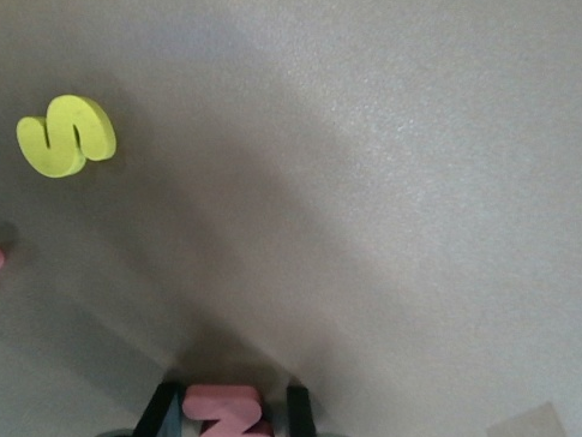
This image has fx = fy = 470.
What's the camera depth reading for pixel 239,186? Measure in inches. A rough figure will do. Leave out the unit. 6
Report the depth value at pixel 433,204. Measure in inches. A rough figure will do. Leave out the unit. 6
How far is pixel 519,120 to pixel 405,310? Measure in inches. A rough figure will do. Leave out the unit. 3
Where along the depth axis is pixel 405,310, counting from the camera? Measure in inches. A rough figure will do. Leave out the unit. 6
